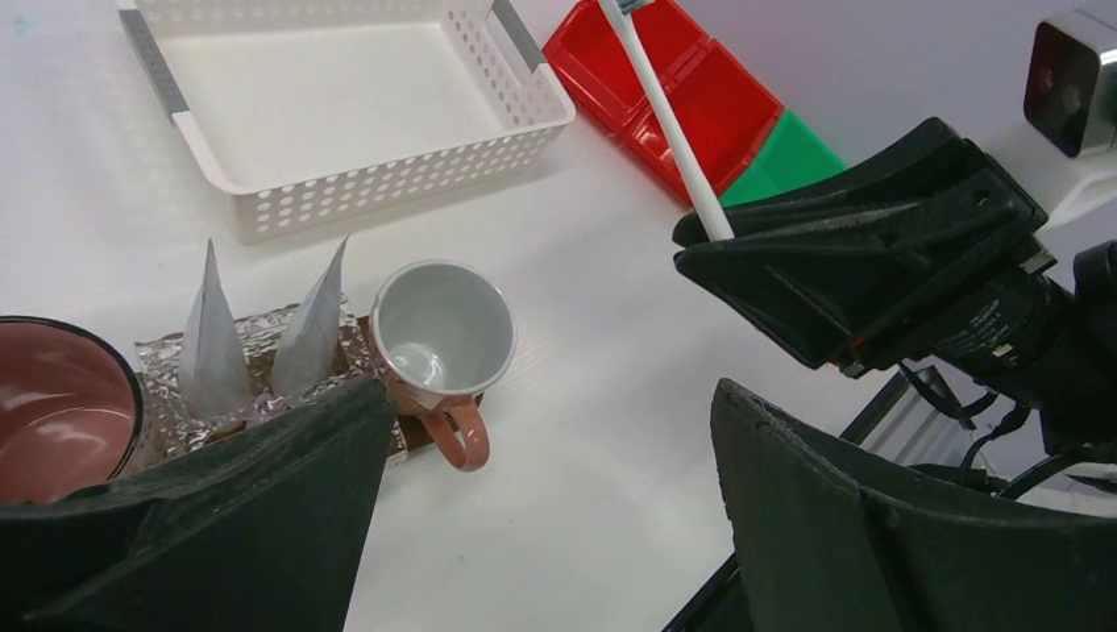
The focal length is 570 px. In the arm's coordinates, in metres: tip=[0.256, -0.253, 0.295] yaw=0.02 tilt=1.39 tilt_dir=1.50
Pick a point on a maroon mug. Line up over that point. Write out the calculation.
Maroon mug: at (71, 402)
Going straight down, the gripper lands at: (375, 524)
Offset right in the picture ≈ -0.169 m
Offset up in the picture ≈ 0.040 m
Picture right, in the arm's axes = (cos(yaw), sin(yaw)) = (cos(0.02), sin(0.02)) = (1.000, 0.020)
Picture up, in the arm's axes = (-sin(yaw), cos(yaw)) = (-0.020, 1.000)
Move = offset right * picture right + offset up * picture up = -0.169 * (1.000, 0.020) + 0.040 * (-0.020, 1.000) = (-0.170, 0.037) m
New position = tip + move = (0.256, -0.253) + (-0.170, 0.037) = (0.086, -0.216) m
Distance to move = sqrt((-0.170)^2 + 0.037^2) = 0.174 m
Lined up to begin with (within 0.02 m)? 0.174 >= 0.02, so no
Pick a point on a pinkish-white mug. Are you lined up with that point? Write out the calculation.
Pinkish-white mug: at (440, 321)
Going straight down, the gripper lands at: (375, 524)
Offset right in the picture ≈ 0.010 m
Offset up in the picture ≈ 0.119 m
Picture right, in the arm's axes = (cos(yaw), sin(yaw)) = (cos(0.02), sin(0.02)) = (1.000, 0.020)
Picture up, in the arm's axes = (-sin(yaw), cos(yaw)) = (-0.020, 1.000)
Move = offset right * picture right + offset up * picture up = 0.010 * (1.000, 0.020) + 0.119 * (-0.020, 1.000) = (0.008, 0.119) m
New position = tip + move = (0.256, -0.253) + (0.008, 0.119) = (0.264, -0.134) m
Distance to move = sqrt(0.008^2 + 0.119^2) = 0.119 m
Lined up (within 0.02 m)? 0.119 >= 0.02, so no
